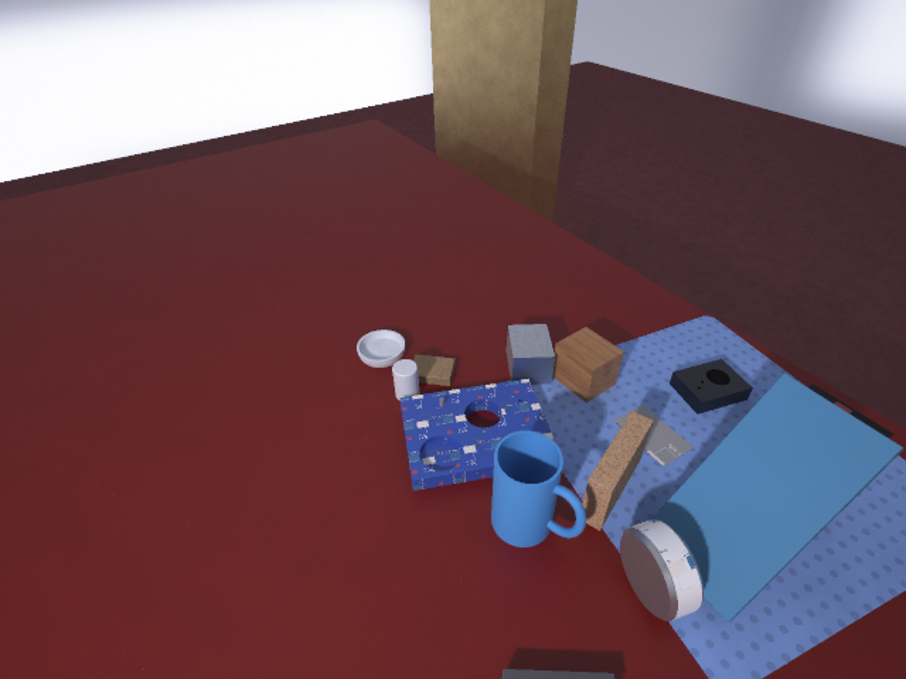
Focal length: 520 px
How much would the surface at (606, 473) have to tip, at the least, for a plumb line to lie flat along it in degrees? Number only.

90

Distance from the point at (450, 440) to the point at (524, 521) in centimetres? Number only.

15.8

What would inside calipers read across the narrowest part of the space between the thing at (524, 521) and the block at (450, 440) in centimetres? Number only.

2.6

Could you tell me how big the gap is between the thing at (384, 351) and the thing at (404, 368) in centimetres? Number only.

4.5

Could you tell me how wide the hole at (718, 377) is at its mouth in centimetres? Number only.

3.1

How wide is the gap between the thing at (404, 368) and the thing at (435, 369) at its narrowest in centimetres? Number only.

0.7

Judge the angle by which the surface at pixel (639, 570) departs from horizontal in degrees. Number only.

90

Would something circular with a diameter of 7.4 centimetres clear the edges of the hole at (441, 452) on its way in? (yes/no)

No.

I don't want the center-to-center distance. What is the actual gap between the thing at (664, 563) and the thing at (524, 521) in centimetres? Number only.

3.8

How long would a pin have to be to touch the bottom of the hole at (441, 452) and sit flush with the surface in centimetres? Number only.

1.0

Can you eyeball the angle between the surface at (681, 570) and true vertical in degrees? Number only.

61

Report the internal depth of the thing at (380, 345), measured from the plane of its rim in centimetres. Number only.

1.3

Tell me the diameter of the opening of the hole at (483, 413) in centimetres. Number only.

4.9

